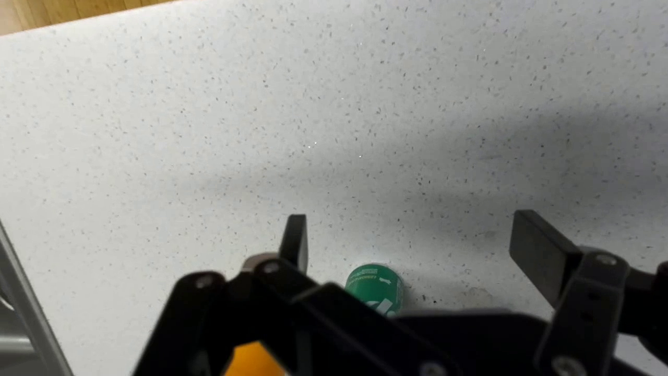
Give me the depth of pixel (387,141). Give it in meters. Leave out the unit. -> 0.312
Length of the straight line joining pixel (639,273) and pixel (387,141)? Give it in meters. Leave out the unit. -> 0.210
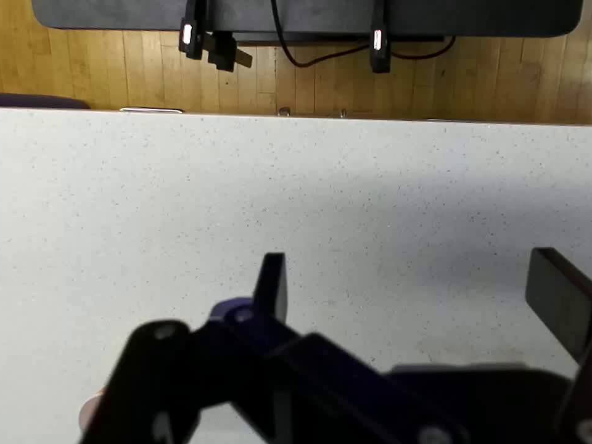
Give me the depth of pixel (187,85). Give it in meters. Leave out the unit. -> 1.393
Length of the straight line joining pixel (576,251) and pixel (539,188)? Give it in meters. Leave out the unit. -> 0.089
